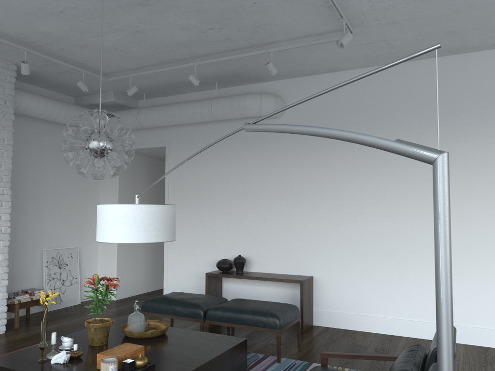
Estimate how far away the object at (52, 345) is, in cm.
302.9
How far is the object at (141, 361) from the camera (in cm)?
279.9
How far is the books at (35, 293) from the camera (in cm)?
565.6
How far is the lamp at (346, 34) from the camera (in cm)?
384.1
